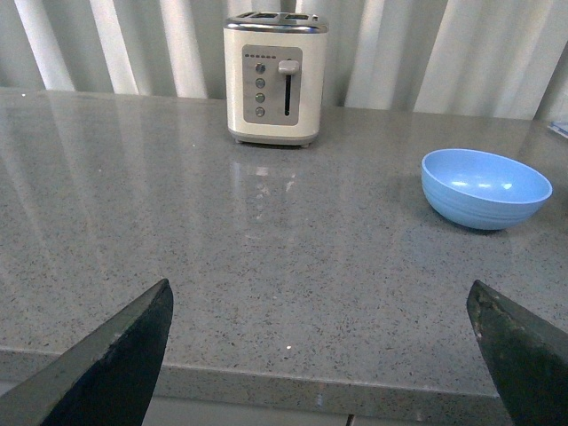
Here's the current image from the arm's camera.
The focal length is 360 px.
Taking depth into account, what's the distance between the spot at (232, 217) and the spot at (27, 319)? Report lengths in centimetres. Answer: Around 20.8 cm.
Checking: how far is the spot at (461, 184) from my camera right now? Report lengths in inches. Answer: It's roughly 18.0 in from the lens.
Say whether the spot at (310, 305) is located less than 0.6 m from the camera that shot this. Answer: yes
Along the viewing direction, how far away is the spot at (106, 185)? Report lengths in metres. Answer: That's 0.461 m.
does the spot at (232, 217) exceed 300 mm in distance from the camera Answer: yes
